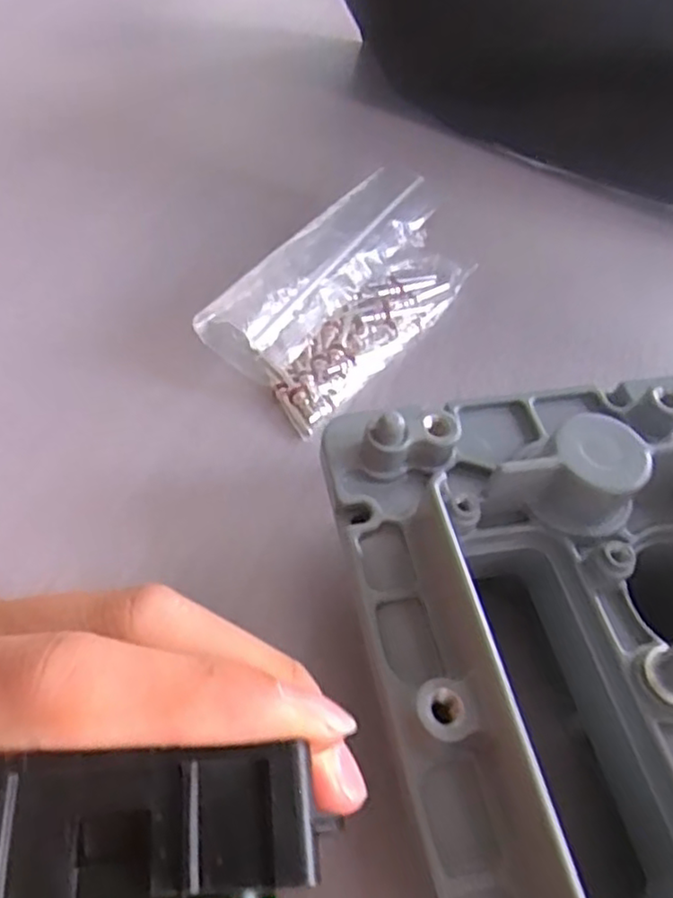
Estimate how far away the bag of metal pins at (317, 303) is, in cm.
24.4
